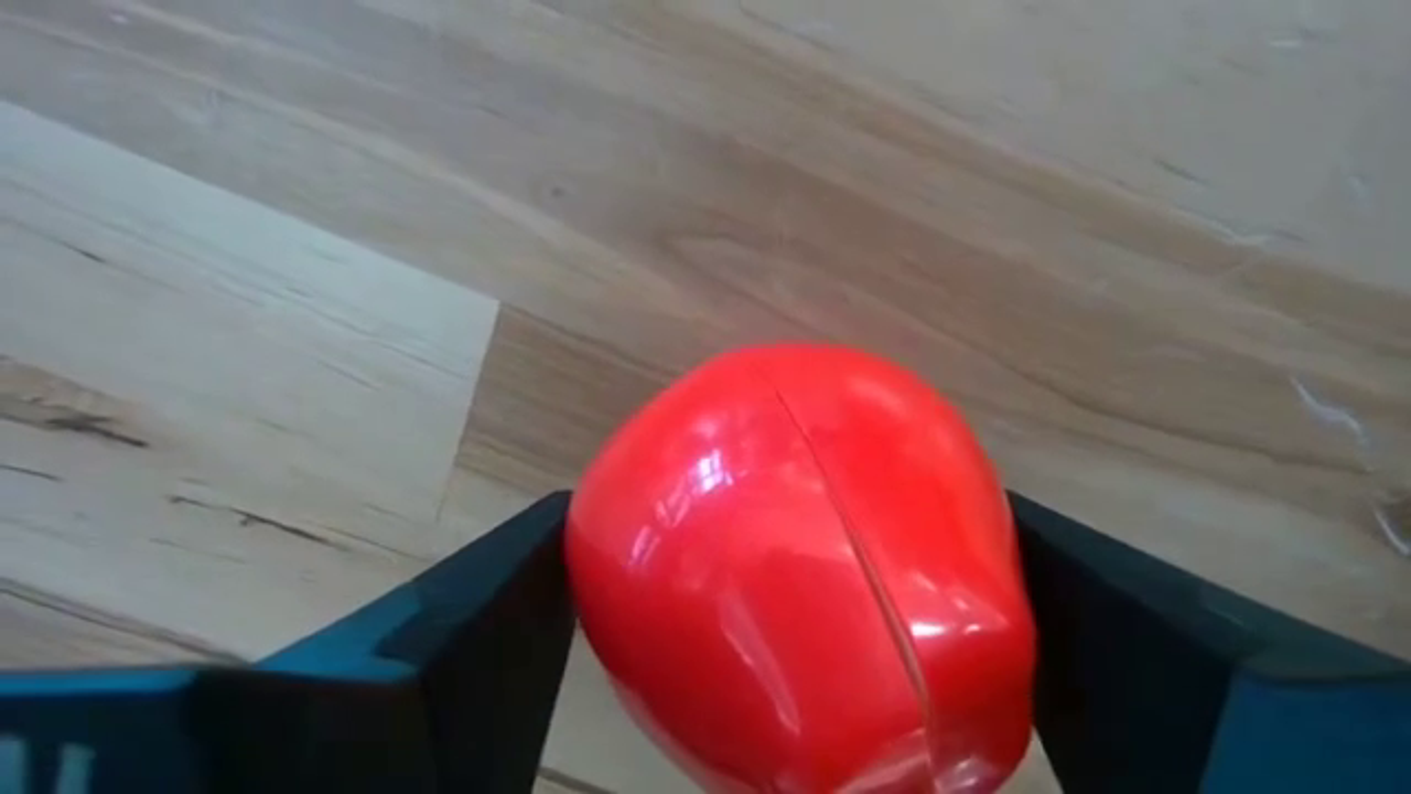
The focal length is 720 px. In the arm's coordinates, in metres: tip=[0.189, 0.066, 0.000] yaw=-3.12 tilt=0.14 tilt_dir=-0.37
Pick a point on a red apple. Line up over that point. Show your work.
Red apple: at (805, 563)
Going straight down, the gripper lands at: (791, 521)
Error right in the image ~ 0.002 m
Error up in the image ~ 0.011 m (as if seen from straight overhead; perspective puts the point's pixel below the landing spot)
Image right, in the arm's axes = (cos(yaw), sin(yaw)) = (cos(-3.12), sin(-3.12)) = (-1.000, -0.022)
Image up, in the arm's axes = (-sin(yaw), cos(yaw)) = (0.022, -1.000)
Move = error right * image right + error up * image up = 0.002 * (-1.000, -0.022) + 0.011 * (0.022, -1.000) = (-0.002, -0.011) m
Target = tip + move = (0.189, 0.066) + (-0.002, -0.011) = (0.187, 0.055) m
Length of the move = sqrt((-0.002)**2 + (-0.011)**2) = 0.011 m
Lined up before moving (within 0.02 m)? 0.011 < 0.02, so yes
